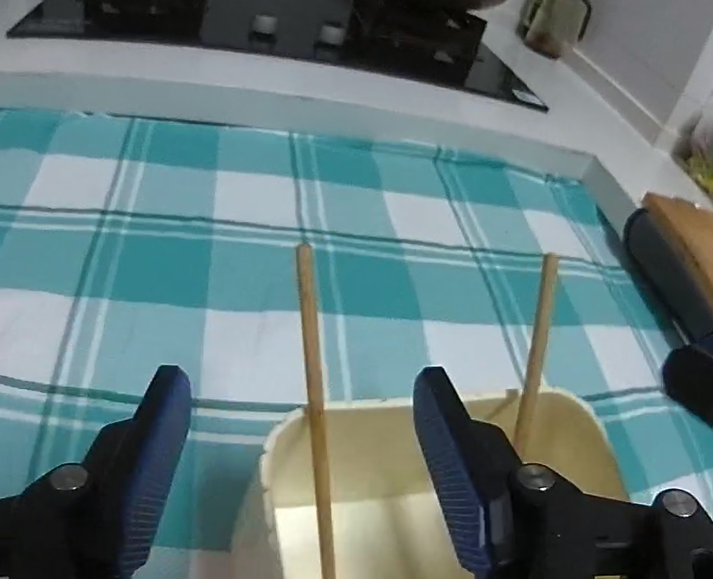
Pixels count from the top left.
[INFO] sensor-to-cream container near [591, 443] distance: 0.191 m.
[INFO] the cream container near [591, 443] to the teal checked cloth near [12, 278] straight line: 0.339 m.
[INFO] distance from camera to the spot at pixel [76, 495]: 0.067 m.
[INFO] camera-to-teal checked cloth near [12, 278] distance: 0.277 m.
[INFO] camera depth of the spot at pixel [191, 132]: 0.431 m.
